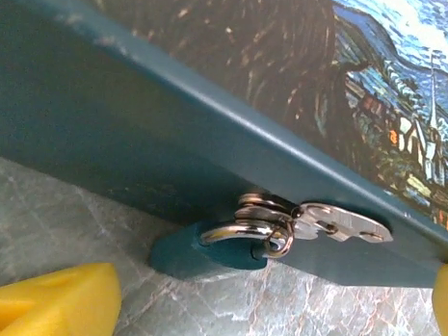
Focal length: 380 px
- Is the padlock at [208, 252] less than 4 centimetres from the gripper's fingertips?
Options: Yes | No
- Yes
